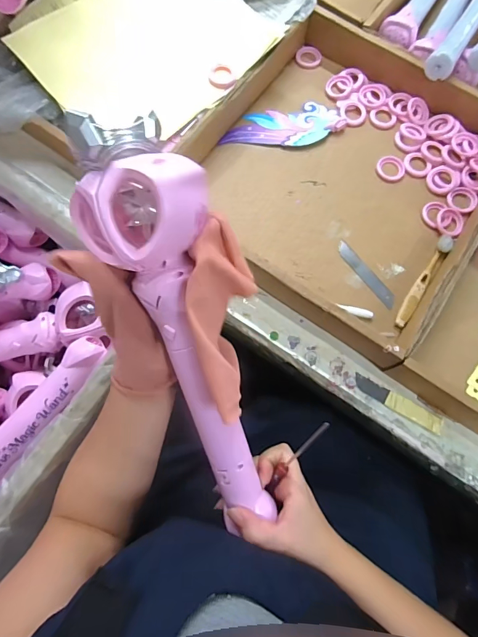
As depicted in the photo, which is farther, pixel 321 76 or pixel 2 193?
pixel 321 76

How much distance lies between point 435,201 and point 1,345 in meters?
0.573

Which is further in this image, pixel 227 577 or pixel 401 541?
pixel 401 541

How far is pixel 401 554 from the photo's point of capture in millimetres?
483

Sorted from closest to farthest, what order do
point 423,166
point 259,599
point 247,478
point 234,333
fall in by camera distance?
1. point 259,599
2. point 247,478
3. point 234,333
4. point 423,166

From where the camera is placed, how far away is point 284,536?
0.333 metres

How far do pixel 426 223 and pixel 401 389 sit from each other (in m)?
0.217

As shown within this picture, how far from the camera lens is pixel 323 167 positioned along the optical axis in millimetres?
527

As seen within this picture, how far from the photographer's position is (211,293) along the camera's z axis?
0.292 meters

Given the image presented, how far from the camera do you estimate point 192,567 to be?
28.2 cm

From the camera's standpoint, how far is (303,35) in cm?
57.3

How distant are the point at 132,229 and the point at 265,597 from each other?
0.266 metres

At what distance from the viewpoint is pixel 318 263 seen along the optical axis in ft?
1.611

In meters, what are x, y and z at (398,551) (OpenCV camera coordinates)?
(0.196, 0.286, 0.481)

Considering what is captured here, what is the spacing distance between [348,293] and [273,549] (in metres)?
0.289

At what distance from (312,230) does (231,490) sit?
12.75 inches

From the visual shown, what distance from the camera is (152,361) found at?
315 millimetres

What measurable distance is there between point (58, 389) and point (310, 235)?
350mm

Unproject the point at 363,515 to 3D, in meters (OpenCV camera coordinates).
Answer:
(0.157, 0.250, 0.497)

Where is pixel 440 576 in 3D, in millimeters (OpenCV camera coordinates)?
(422, 541, 821)

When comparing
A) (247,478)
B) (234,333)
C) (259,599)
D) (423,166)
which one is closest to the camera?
(259,599)

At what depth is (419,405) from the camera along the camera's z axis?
17.51 inches

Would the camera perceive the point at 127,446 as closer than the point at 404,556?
Yes
